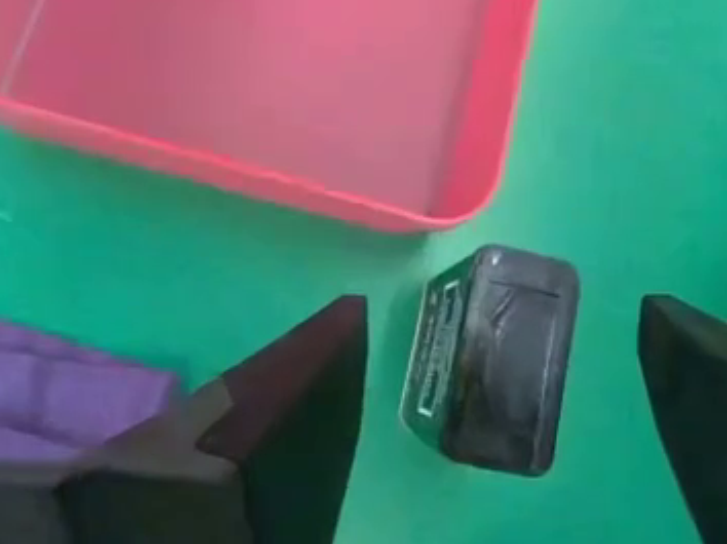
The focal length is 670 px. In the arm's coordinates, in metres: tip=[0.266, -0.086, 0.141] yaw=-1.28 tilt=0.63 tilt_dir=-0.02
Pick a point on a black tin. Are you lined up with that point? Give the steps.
Black tin: pixel (489, 358)
Spot straight below the gripper: (388, 351)
Error right in the picture ≈ 0.016 m
Error up in the picture ≈ -0.005 m
Picture right, in the arm's axes = (cos(yaw), sin(yaw)) = (cos(-1.28), sin(-1.28)) = (0.287, -0.958)
Picture up, in the arm's axes = (-sin(yaw), cos(yaw)) = (0.958, 0.287)
Move = error right × picture right + error up × picture up = 0.016 × (0.287, -0.958) + (-0.005) × (0.958, 0.287) = (0.000, -0.017) m
Target = tip + move = (0.266, -0.086) + (0.000, -0.017) = (0.266, -0.103) m
Distance to move = √(0.000² + (-0.017)²) = 0.017 m
Lined up (within 0.02 m)? 0.017 < 0.02, so yes
